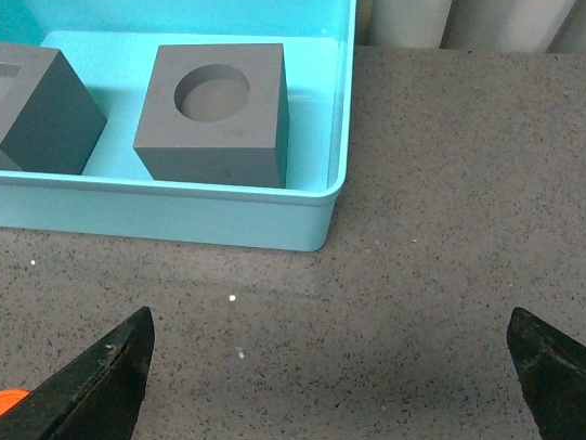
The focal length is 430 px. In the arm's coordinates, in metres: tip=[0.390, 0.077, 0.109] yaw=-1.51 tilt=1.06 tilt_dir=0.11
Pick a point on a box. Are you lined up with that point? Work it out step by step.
Box: at (106, 11)
Spot straight below the gripper: (325, 417)
Offset right in the image: about -0.196 m
Offset up in the image: about 0.349 m
Image right, in the arm's axes = (cos(yaw), sin(yaw)) = (cos(-1.51), sin(-1.51)) = (0.061, -0.998)
Image up, in the arm's axes = (-sin(yaw), cos(yaw)) = (0.998, 0.061)
Move = offset right * image right + offset up * image up = -0.196 * (0.061, -0.998) + 0.349 * (0.998, 0.061) = (0.336, 0.217) m
Goal = tip + move = (0.390, 0.077) + (0.336, 0.217) = (0.726, 0.294) m
Distance to move = sqrt(0.336^2 + 0.217^2) = 0.400 m
Lined up (within 0.02 m)? 0.400 >= 0.02, so no
